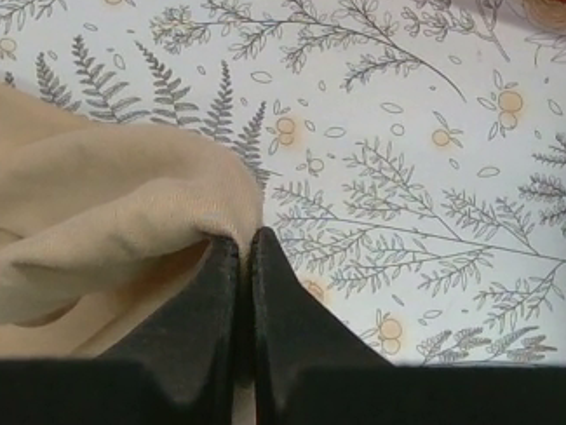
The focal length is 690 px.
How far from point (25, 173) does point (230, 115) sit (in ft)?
0.34

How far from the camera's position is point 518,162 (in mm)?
348

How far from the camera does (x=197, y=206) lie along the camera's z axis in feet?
0.45

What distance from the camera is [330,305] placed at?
1.080ft

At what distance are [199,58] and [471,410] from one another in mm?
311

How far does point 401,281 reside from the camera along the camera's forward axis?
0.34m

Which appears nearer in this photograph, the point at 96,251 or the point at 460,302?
the point at 96,251

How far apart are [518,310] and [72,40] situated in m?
0.25

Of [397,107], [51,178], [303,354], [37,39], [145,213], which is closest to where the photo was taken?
[303,354]

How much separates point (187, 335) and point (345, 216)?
0.818ft

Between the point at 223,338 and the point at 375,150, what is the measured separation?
0.849 ft

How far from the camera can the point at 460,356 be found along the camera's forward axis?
337mm

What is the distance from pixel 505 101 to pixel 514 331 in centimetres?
11.4

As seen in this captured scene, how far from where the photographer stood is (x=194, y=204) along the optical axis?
5.44 inches

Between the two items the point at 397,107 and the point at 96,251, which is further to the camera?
the point at 397,107

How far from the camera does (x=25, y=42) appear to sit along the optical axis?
1.042 ft

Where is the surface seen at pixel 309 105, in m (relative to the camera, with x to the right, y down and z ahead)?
(0.013, -0.053, 0.335)

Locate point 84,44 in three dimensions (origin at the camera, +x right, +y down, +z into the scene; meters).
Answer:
(-0.096, -0.081, 0.322)

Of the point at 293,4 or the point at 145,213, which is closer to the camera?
the point at 145,213

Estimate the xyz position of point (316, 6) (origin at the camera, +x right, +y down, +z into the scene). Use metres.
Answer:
(0.017, -0.104, 0.340)

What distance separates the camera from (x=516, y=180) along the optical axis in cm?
34.7

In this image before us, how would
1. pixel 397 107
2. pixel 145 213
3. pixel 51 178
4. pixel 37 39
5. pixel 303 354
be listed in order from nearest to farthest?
pixel 303 354, pixel 145 213, pixel 51 178, pixel 37 39, pixel 397 107

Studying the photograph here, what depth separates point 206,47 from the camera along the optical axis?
0.33 metres
